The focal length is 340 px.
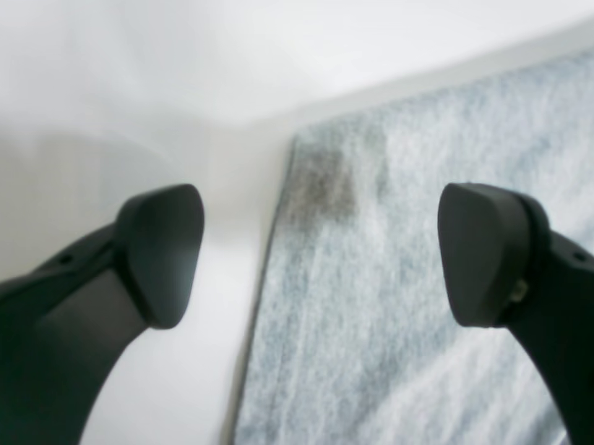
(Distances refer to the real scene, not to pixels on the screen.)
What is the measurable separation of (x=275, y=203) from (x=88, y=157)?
5.5 cm

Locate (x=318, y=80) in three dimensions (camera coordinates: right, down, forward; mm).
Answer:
(8, -50, 120)

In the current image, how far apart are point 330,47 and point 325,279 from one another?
8.4cm

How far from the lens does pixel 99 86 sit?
10.1cm

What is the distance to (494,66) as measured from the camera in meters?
0.139

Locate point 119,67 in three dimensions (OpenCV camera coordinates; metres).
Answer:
(-0.051, -0.045, 0.102)

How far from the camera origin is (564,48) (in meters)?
0.148

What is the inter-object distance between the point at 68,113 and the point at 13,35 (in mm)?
23

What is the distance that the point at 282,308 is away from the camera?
4.77 inches

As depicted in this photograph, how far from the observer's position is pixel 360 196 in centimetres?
11.4

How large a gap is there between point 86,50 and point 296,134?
64 millimetres

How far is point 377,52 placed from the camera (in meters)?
0.125

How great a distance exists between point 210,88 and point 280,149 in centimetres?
2.9

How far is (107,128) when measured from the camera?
0.102m

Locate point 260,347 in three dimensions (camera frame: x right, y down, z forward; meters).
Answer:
(-0.013, 0.044, 0.120)

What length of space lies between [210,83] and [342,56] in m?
0.048

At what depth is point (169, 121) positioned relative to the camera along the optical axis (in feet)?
0.349

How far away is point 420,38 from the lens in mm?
129
